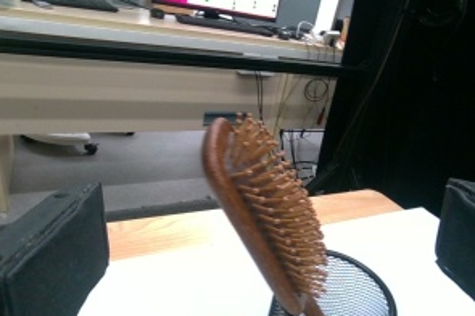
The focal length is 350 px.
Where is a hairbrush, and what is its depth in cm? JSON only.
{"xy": [261, 195], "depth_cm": 18.7}
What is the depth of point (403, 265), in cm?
45.5
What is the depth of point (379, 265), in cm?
44.8
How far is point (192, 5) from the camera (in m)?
1.59
